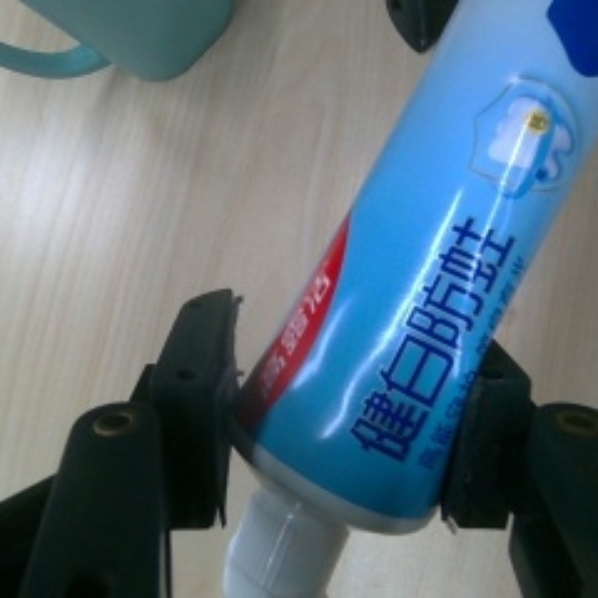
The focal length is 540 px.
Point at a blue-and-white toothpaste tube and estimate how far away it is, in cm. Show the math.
Location: (350, 404)
Edges: (333, 243), (500, 321)
Size in the image = √((500 - 333)² + (321 - 243)²) = 184 px
Physical size ≈ 2.7 cm
Distance = focal length · physical size / size in the image = 540 · 2.7 / 184 = 7.9 cm
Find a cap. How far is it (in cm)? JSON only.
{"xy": [287, 544], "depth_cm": 7.9}
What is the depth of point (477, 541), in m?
0.174
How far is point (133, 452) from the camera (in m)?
0.064
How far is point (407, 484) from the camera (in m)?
0.077
